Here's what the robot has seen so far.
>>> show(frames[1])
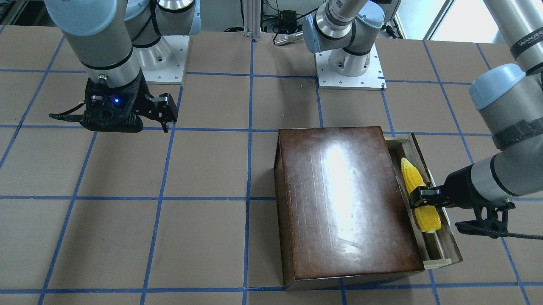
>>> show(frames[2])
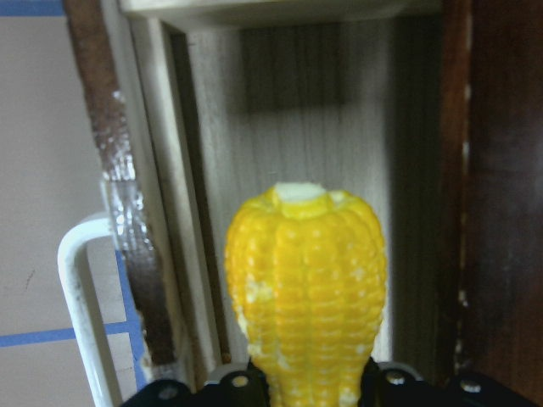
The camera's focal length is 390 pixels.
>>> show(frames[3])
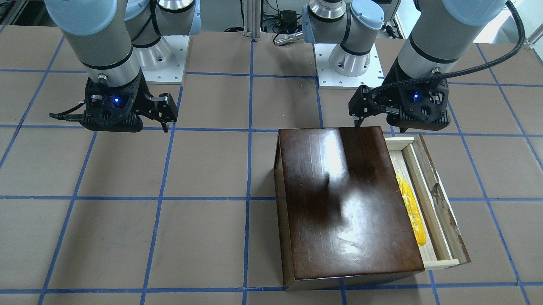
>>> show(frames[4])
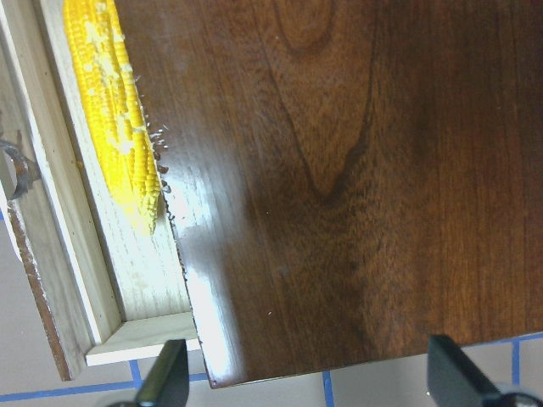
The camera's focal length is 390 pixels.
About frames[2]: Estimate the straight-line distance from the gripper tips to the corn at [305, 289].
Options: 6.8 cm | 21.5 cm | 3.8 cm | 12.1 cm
6.8 cm
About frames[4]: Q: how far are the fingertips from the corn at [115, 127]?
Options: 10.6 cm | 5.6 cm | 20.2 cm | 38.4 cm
20.2 cm
